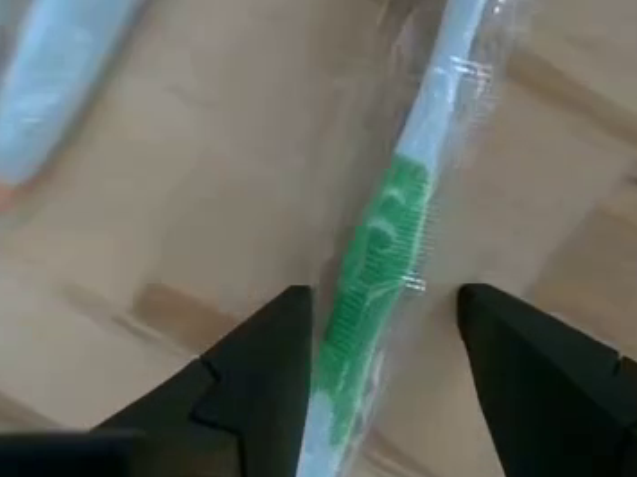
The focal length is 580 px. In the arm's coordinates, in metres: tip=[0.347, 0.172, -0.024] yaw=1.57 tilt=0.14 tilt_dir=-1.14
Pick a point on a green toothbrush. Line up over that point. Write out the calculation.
Green toothbrush: pixel (377, 257)
Spot straight below the gripper: (402, 302)
Gap right in the image ≈ -0.004 m
Gap up in the image ≈ 0.018 m
Image right, in the arm's axes = (cos(yaw), sin(yaw)) = (cos(1.57), sin(1.57)) = (0.001, 1.000)
Image up, in the arm's axes = (-sin(yaw), cos(yaw)) = (-1.000, 0.001)
Move = gap right * image right + gap up * image up = -0.004 * (0.001, 1.000) + 0.018 * (-1.000, 0.001) = (-0.018, -0.004) m
Target = tip + move = (0.347, 0.172) + (-0.018, -0.004) = (0.329, 0.168) m
Length of the move = sqrt((-0.018)^2 + (-0.004)^2) = 0.018 m
Lined up to begin with (within 0.02 m)? 0.018 < 0.02, so yes
